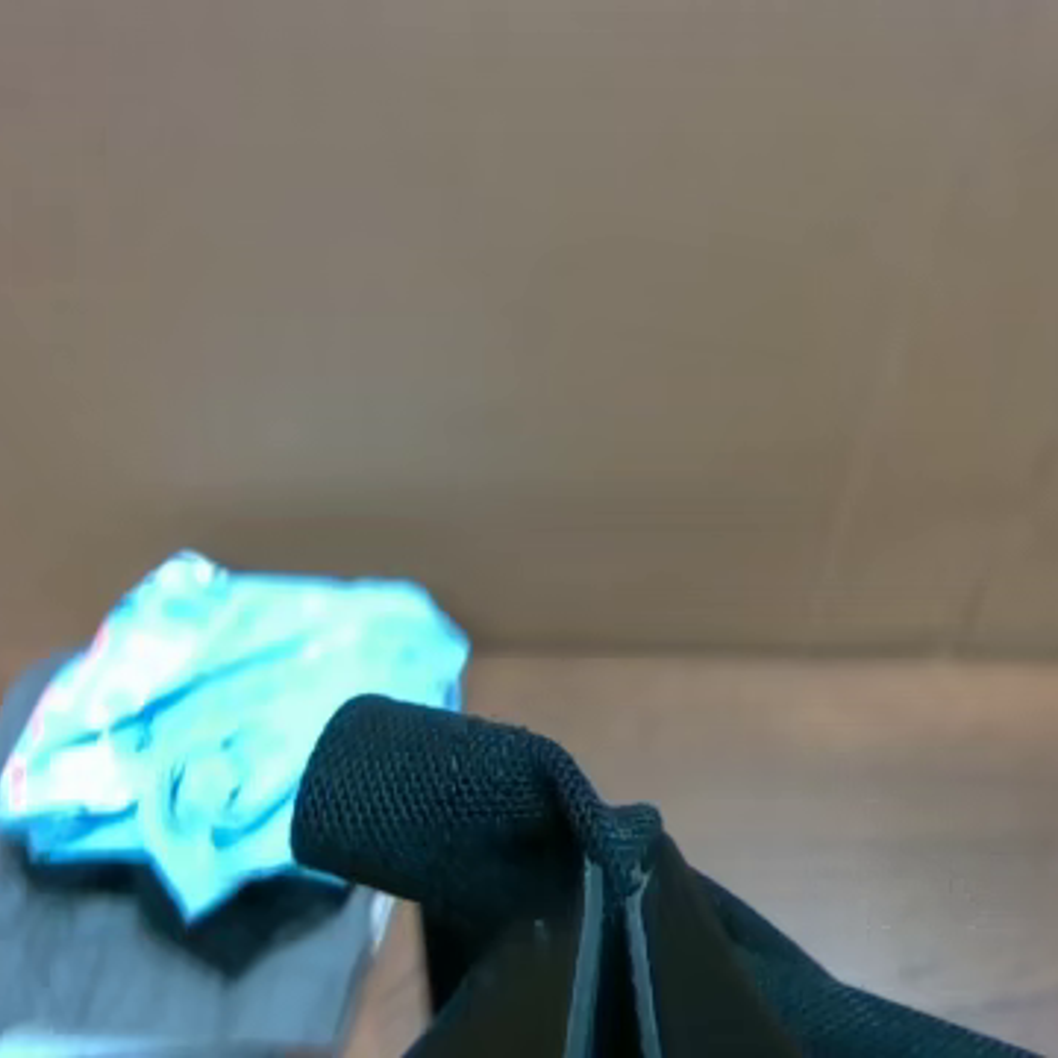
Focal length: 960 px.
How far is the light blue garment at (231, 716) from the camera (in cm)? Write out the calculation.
Actual span ~ 20.7 cm
Edge pixels: (102, 859), (353, 583)
Apparent span = sqrt((353 - 102)**2 + (859 - 583)**2) = 373 px
Depth = focal length * actual span / apparent span = 960 * 20.7 / 373 = 53.3 cm
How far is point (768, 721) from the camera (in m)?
0.75
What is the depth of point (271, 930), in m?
0.54
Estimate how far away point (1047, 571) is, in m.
0.75
